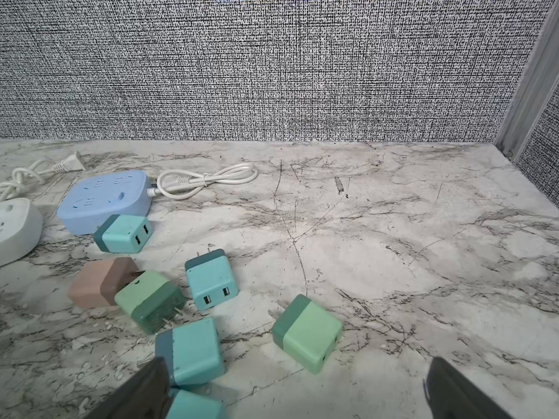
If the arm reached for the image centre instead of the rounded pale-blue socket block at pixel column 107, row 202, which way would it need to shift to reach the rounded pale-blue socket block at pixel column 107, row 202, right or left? left
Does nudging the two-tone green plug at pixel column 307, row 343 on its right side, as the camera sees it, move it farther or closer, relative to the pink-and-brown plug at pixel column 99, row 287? closer
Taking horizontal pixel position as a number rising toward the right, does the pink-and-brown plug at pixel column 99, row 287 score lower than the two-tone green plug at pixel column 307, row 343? yes
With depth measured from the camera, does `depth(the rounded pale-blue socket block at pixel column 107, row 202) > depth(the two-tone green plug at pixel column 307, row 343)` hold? yes
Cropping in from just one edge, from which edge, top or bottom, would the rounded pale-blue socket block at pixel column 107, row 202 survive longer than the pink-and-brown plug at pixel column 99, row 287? bottom
